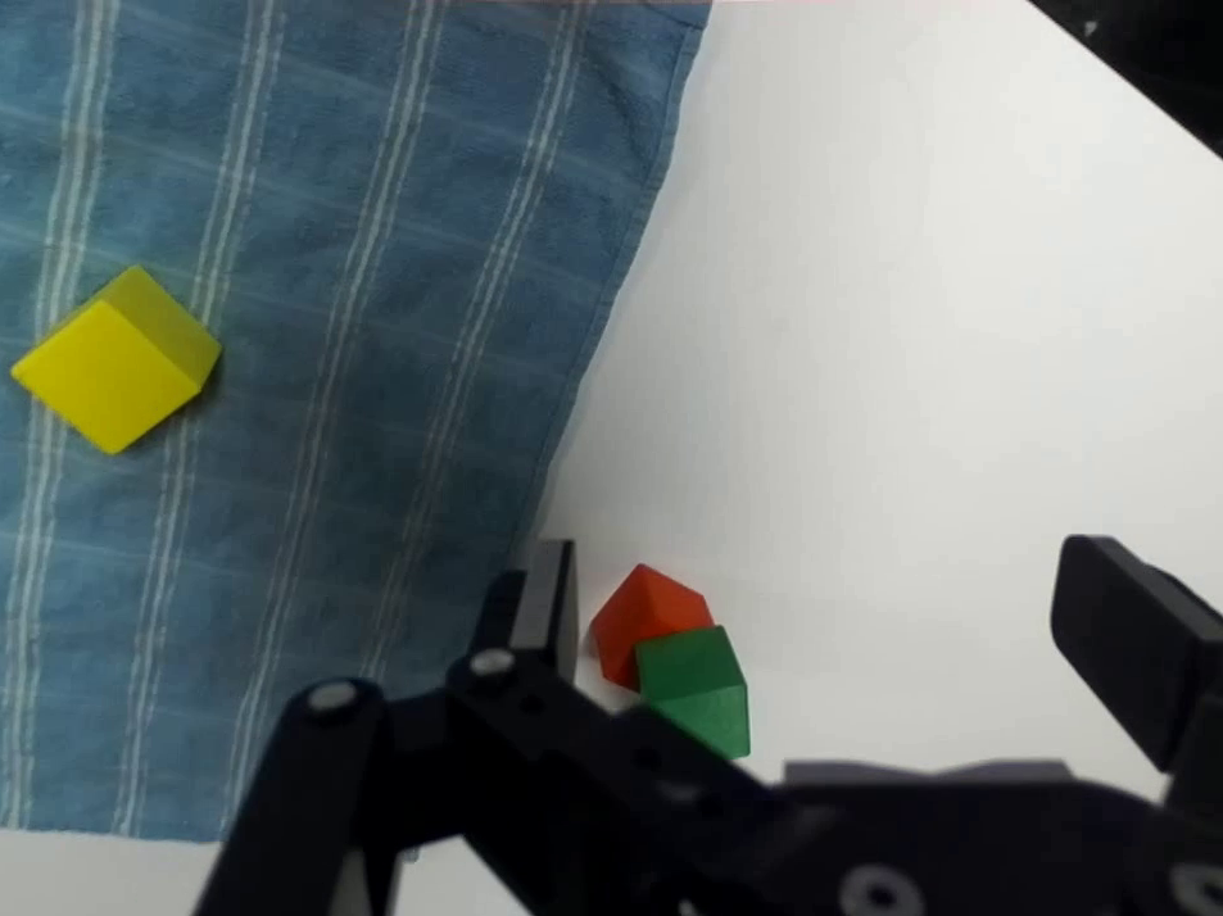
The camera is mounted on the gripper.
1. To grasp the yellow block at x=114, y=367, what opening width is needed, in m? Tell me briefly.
The width of the yellow block at x=114, y=367 is 0.066 m.
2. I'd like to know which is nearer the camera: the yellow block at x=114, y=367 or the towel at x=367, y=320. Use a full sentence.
Comparing how far the yellow block at x=114, y=367 and the towel at x=367, y=320 are from the camera, the nearer is the yellow block.
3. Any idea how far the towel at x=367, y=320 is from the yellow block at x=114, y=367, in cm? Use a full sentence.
From the towel at x=367, y=320 to the yellow block at x=114, y=367 it is 10.4 cm.
